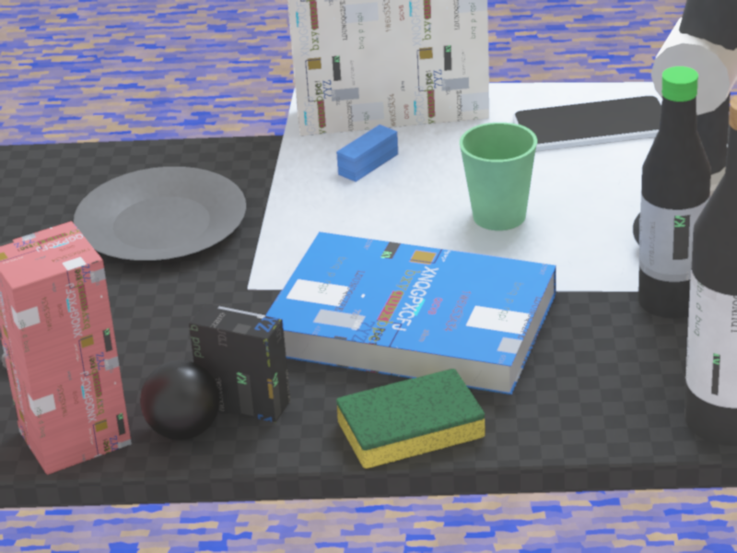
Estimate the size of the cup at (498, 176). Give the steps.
Physical span ~ 10.4 cm
Edge pixels: (498, 122), (498, 229)
Apparent span = 229 - 122 = 107 px
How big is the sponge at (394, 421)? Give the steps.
Physical span ~ 11.2 cm
Edge pixels: (345, 434), (475, 400)
Apparent span = sqrt((475 - 345)**2 + (434 - 400)**2) = 134 px
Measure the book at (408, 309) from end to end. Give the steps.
Physical span ~ 23.4 cm
Edge pixels: (281, 290), (539, 330)
Apparent span = sqrt((539 - 281)**2 + (330 - 290)**2) = 261 px
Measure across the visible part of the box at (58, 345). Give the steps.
Physical span ~ 20.0 cm
Edge pixels: (41, 231), (77, 463)
Apparent span = sqrt((77 - 41)**2 + (463 - 231)**2) = 235 px
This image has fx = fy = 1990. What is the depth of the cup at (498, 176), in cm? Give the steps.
Distance = focal length * physical span / apparent span = 1990 * 10.4 / 107 = 193.4 cm
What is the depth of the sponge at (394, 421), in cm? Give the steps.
Distance = focal length * physical span / apparent span = 1990 * 11.2 / 134 = 166.3 cm
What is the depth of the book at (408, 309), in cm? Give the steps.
Distance = focal length * physical span / apparent span = 1990 * 23.4 / 261 = 178.4 cm
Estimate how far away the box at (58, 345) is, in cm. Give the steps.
Distance = focal length * physical span / apparent span = 1990 * 20.0 / 235 = 169.4 cm
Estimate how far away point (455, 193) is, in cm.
197.2
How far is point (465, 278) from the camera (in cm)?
179.3
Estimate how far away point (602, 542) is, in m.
2.680
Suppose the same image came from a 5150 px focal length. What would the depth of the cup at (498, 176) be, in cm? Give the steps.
Distance = focal length * physical span / apparent span = 5150 * 10.4 / 107 = 500.6 cm
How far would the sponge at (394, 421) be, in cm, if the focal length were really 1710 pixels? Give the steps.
Distance = focal length * physical span / apparent span = 1710 * 11.2 / 134 = 142.9 cm
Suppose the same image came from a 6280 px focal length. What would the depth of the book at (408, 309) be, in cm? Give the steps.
Distance = focal length * physical span / apparent span = 6280 * 23.4 / 261 = 563.0 cm
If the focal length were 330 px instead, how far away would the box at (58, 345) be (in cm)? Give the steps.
Distance = focal length * physical span / apparent span = 330 * 20.0 / 235 = 28.1 cm
